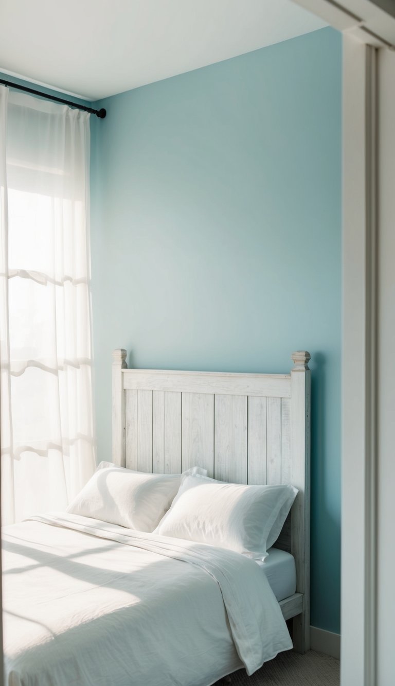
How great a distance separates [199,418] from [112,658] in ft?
4.82

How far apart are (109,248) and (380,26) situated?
2575mm

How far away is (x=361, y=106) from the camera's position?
5.37 feet

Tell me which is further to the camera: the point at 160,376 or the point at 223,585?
the point at 160,376

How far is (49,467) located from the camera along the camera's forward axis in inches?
143

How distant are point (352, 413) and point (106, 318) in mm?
2518

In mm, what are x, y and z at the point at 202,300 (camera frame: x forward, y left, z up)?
(3418, -26, 230)

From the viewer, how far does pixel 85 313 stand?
3789 millimetres

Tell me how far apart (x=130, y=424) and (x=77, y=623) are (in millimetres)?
1720

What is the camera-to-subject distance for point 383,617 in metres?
1.61

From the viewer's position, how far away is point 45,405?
362 centimetres

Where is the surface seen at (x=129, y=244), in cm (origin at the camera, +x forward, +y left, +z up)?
(380, 41, 59)

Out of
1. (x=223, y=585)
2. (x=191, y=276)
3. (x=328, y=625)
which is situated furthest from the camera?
(x=191, y=276)

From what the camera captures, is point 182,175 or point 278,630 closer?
point 278,630

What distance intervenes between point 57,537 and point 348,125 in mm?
2222

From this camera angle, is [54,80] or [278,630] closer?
[278,630]

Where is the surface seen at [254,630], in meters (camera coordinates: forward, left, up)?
(2.44, -0.22, -1.10)

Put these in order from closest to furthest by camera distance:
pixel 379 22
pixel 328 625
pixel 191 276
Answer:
pixel 379 22
pixel 328 625
pixel 191 276

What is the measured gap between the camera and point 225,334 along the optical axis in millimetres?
3309

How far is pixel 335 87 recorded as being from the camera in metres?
2.86

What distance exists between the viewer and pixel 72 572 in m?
2.47

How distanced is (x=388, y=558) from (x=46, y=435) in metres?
2.41

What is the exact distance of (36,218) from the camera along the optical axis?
3598 mm
